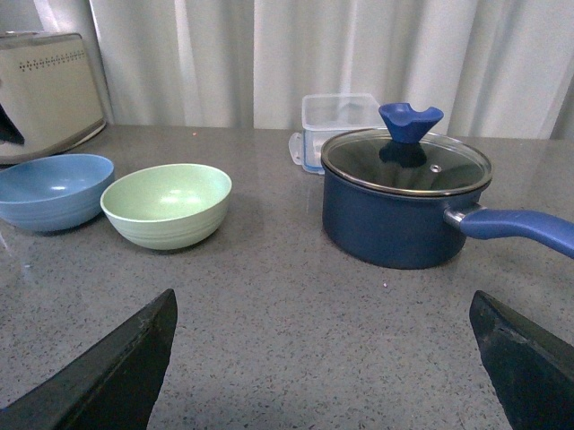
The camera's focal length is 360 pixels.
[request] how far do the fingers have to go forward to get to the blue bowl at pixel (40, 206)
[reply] 9.8 inches
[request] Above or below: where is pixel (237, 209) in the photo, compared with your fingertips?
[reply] above
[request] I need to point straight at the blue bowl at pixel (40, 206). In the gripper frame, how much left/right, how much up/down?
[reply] 10.5 inches to the left; 4.1 inches down
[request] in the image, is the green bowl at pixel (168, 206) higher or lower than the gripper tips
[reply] higher
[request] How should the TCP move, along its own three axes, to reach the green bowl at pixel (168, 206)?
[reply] 6.2 inches to the left; 5.4 inches down; 12.3 inches forward
